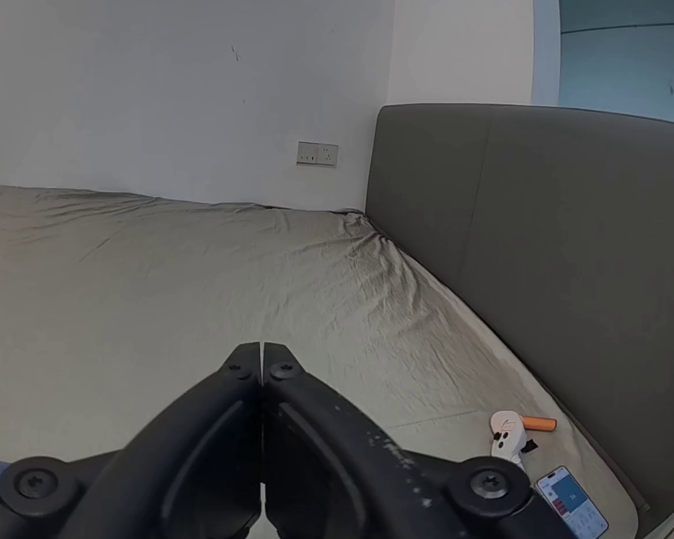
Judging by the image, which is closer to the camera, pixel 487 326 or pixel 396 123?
pixel 487 326

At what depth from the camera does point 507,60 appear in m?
0.65

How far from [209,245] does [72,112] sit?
3.033ft

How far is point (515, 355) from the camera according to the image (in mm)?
630

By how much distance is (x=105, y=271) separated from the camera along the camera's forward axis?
647 mm

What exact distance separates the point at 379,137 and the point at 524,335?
0.97 meters

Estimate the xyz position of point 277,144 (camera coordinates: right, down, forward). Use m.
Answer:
(-0.237, -0.515, 1.268)

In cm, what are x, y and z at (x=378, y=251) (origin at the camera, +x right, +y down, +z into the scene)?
(14.1, -5.6, 110.4)

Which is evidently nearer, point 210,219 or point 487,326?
point 487,326

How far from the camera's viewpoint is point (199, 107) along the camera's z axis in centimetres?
111.1

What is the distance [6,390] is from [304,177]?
127.1 cm

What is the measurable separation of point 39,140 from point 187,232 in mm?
926

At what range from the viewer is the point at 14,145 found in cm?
90.2

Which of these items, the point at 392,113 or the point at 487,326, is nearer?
the point at 487,326

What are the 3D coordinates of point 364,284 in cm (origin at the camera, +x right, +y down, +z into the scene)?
(7.4, 4.1, 86.9)

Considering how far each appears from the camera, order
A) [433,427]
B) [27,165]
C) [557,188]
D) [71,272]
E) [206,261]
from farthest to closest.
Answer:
[27,165], [206,261], [71,272], [557,188], [433,427]

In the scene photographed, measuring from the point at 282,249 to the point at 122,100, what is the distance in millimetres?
921

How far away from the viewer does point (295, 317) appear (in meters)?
0.68

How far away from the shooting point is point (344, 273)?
907mm

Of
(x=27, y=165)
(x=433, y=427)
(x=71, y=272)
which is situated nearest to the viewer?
(x=433, y=427)

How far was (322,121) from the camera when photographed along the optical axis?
1274mm

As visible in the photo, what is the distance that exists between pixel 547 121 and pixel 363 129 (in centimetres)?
93.2

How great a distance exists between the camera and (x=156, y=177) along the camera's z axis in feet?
3.88
